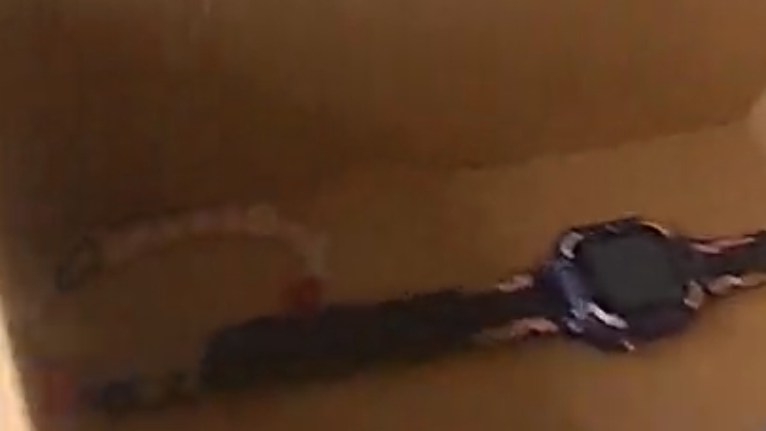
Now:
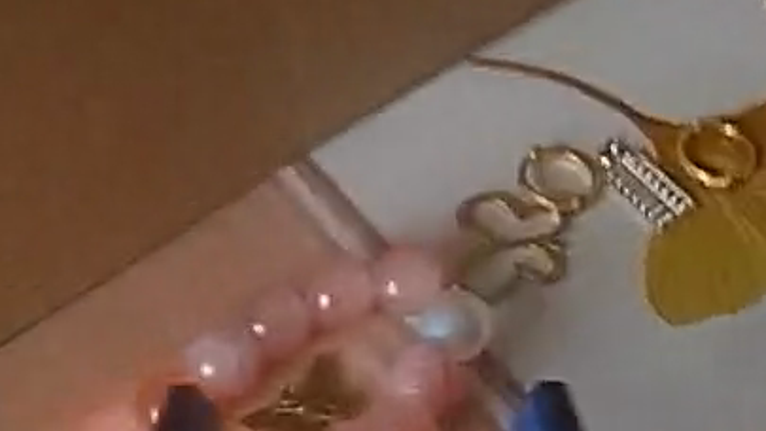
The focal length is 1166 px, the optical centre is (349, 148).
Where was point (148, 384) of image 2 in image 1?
out of view
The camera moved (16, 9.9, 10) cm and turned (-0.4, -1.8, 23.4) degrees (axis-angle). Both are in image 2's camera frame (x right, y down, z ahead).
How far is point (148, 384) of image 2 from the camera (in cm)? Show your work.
Same point in image 1: out of view, so can't triangulate
Depth by eye ≈ 16.0 cm
